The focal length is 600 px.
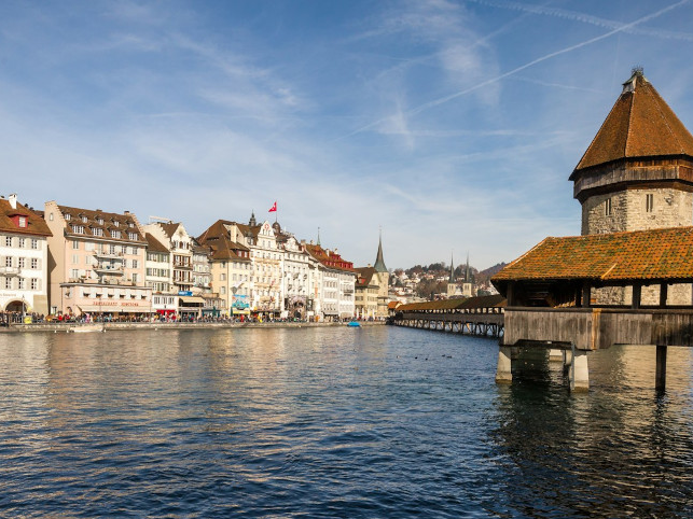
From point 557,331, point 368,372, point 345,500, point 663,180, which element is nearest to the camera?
point 345,500

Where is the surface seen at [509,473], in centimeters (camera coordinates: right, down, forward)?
(404, 538, 1525)

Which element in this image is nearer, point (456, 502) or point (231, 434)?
point (456, 502)

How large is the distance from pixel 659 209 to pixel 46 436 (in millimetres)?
55832

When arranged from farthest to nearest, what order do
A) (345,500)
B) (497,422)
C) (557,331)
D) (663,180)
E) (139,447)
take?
1. (663,180)
2. (557,331)
3. (497,422)
4. (139,447)
5. (345,500)

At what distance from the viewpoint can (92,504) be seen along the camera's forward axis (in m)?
11.8

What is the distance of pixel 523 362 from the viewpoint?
4298 centimetres

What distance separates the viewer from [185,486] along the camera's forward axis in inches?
519

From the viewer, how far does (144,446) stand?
16.5m

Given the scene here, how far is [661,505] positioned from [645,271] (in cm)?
1315

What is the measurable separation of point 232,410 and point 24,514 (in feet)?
38.2

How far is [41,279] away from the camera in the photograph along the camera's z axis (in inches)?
2954

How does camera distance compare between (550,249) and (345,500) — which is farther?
(550,249)

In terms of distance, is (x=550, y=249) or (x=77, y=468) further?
(x=550, y=249)

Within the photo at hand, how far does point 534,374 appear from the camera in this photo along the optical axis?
36.1 m

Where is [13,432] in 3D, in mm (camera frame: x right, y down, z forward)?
(-10274, 5343, 17527)

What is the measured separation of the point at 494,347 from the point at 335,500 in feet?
198

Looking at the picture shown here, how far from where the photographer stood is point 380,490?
532 inches

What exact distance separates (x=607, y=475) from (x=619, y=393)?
15.4m

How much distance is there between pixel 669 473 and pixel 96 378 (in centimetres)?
2505

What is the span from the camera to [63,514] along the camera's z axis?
440 inches

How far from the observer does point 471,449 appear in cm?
1755

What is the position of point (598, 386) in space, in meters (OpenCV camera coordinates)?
(12.82, 6.52, 31.69)
